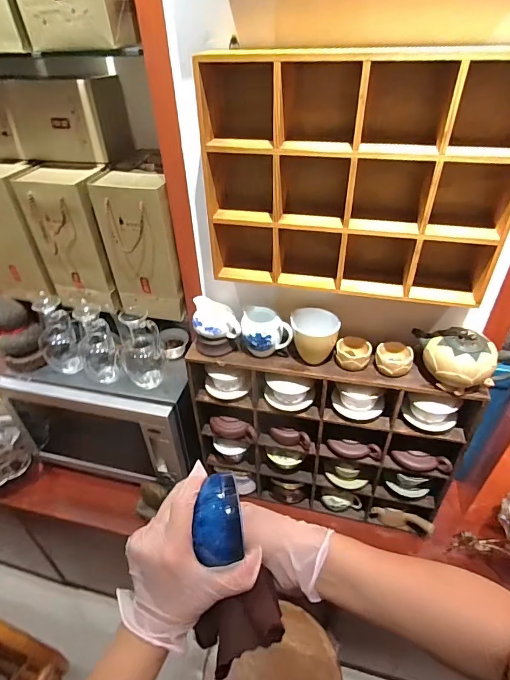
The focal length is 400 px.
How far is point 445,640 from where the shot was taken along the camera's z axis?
341mm

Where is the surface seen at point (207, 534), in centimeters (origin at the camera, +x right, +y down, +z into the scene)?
(-4.1, 16.8, 34.4)

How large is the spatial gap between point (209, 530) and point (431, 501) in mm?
656

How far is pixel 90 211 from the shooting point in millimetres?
702

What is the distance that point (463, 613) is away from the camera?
0.343 m

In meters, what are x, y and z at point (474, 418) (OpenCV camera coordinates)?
(0.361, 0.129, 0.656)

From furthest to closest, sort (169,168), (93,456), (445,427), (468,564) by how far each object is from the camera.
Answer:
1. (93,456)
2. (468,564)
3. (445,427)
4. (169,168)

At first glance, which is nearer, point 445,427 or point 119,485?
point 445,427

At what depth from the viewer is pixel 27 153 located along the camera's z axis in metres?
0.773

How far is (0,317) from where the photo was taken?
2.836ft

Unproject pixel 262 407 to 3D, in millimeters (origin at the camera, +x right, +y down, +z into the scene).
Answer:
(14, 131, 775)

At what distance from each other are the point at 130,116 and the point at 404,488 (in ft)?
3.065

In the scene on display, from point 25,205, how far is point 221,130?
0.391 metres

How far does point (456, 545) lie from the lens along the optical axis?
32.63 inches

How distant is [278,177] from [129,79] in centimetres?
44.6

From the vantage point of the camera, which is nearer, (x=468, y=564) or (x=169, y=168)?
(x=169, y=168)

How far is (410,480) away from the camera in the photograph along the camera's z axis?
80.8 centimetres

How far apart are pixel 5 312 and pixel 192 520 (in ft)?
2.459

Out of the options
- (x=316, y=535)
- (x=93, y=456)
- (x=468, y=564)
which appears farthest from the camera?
(x=93, y=456)

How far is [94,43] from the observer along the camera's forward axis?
1.743ft

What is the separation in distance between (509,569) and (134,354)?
2.897ft

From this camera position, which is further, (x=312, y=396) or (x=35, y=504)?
(x=35, y=504)

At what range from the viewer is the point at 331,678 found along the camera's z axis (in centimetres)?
82.2
